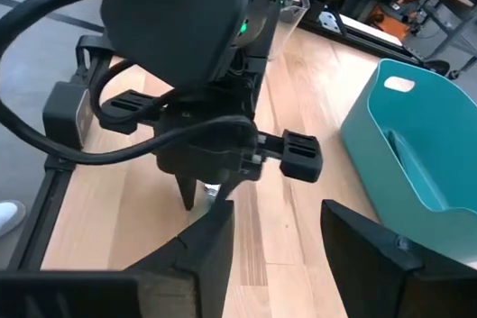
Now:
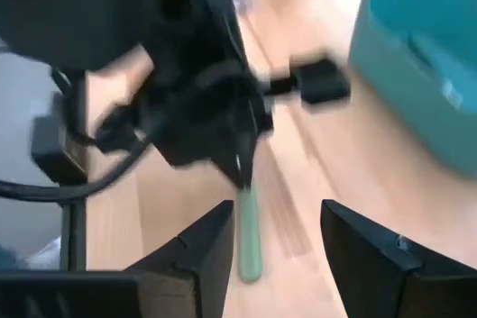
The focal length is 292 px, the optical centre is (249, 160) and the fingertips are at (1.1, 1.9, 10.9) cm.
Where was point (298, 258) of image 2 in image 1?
[254, 289]
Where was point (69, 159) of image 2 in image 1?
[77, 127]
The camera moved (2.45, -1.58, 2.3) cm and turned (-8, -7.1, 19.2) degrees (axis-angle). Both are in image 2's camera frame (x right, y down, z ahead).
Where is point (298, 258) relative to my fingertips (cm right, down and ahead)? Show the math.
Match in image 1: (254, 289)
Lens distortion: small
Corrected for the turn = (254, 289) rotated by (8, 7.1, -19.2) degrees = (323, 231)
Parallax in y = 231 − 258 = -27 px
Pixels from centre = 231 − 160 = 71 px
Depth = (focal length × move down − pixels from centre × move ahead) ÷ parallax = (292 × (-1.58) − 71 × 2.3) ÷ (-27) = (-461.36 − 163.3) ÷ (-27) = -624.66 ÷ (-27) = 23.1 cm
Right of the camera = (x − centre x) × depth ÷ focal length = (298 − 249) × 23.1 ÷ 292 = 3.9 cm
Down from the camera = (y − centre y) × depth ÷ focal length = (258 − 160) × 23.1 ÷ 292 = 7.8 cm
Offset = (right, down, depth) − fingertips = (3.9, 7.8, 23.1) − (1.1, 1.9, 10.9) = (2.8, 5.9, 12.2) cm
Between the fingers? no
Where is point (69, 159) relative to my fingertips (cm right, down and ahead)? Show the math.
Match in image 1: (77, 127)
Lens distortion: small
Corrected for the turn = (77, 127) rotated by (8, 7.1, -19.2) degrees = (113, 139)
Parallax in x = 113 − 69 = 44 px
Pixels from centre = 113 − 249 = -136 px
Depth = (focal length × move right − pixels from centre × move ahead) ÷ parallax = (292 × 2.45 − (-136) × 2.3) ÷ 44 = (715.4 − (-312.8)) ÷ 44 = 1028.2 ÷ 44 = 23.4 cm
Right of the camera ≈ -14.6 cm
Down from the camera ≈ -0.1 cm
Offset = (right, down, depth) − fingertips = (-14.6, -0.1, 23.4) − (1.1, 1.9, 10.9) = (-15.7, -2.0, 12.5) cm
Between the fingers? no
